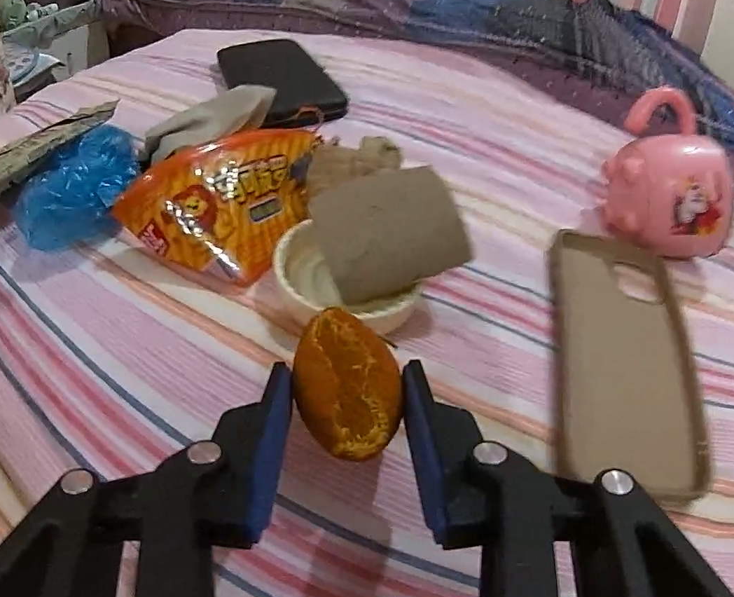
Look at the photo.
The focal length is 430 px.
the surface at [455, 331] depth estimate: 17.5cm
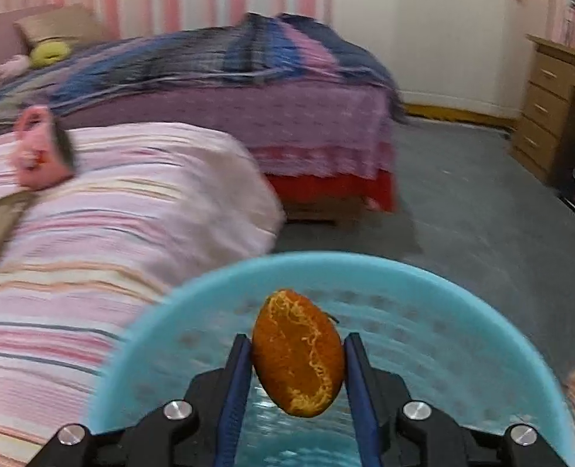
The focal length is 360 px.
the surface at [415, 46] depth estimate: 197.4cm
